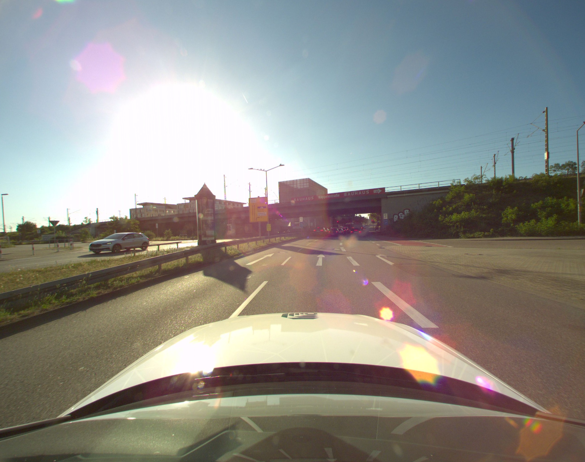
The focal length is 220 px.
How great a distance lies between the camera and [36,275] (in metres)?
6.96

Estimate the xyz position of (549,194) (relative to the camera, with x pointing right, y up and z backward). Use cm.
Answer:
(2750, 380, -2380)

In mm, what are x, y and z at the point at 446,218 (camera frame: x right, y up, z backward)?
(17245, 1214, -25151)

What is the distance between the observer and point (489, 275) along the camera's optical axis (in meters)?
6.81

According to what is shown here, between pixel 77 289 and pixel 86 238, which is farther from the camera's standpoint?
pixel 86 238

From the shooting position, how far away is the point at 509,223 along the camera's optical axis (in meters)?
21.4

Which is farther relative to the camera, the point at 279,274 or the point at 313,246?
the point at 313,246

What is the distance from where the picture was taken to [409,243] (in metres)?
19.4

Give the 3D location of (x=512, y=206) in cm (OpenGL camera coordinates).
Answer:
(2364, 246, -2395)

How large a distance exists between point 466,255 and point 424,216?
18983 mm

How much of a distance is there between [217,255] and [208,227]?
6.65 m

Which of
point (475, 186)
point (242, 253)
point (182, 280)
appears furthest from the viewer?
point (475, 186)

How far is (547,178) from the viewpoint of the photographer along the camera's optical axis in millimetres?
24957

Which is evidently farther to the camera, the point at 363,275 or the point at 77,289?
the point at 363,275

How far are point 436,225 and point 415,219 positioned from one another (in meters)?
2.62

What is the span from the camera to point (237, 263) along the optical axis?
10102mm

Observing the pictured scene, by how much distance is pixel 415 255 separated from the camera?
38.3 feet

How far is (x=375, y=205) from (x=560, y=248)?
2741cm

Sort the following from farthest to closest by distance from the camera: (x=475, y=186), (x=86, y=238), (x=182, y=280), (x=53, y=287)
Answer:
1. (x=86, y=238)
2. (x=475, y=186)
3. (x=182, y=280)
4. (x=53, y=287)

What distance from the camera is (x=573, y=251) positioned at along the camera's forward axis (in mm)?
11068

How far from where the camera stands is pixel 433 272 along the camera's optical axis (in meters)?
7.54

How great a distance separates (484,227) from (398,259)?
18.2m

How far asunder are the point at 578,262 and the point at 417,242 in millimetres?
11398
